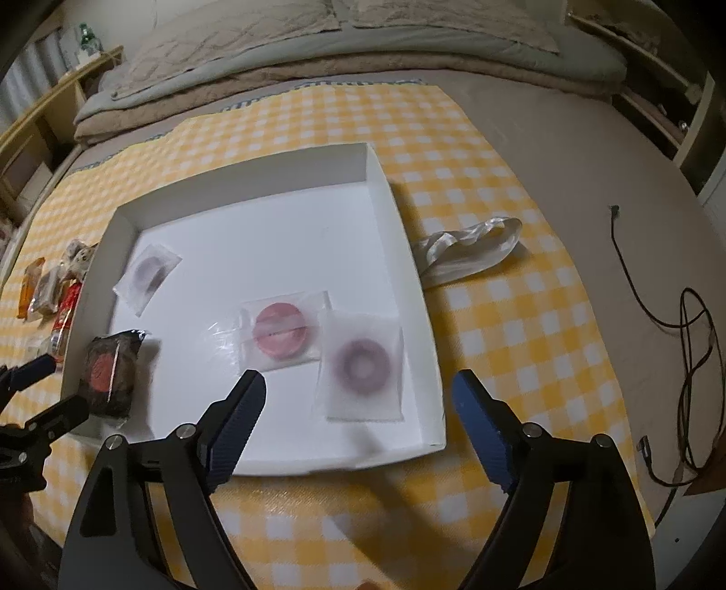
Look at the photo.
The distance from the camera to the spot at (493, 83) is forty-eight centimetres.
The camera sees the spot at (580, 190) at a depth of thirty centimetres.
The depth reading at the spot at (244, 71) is forty-eight centimetres.
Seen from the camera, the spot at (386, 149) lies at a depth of thirty-one centimetres.
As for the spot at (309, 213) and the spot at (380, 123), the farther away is the spot at (380, 123).
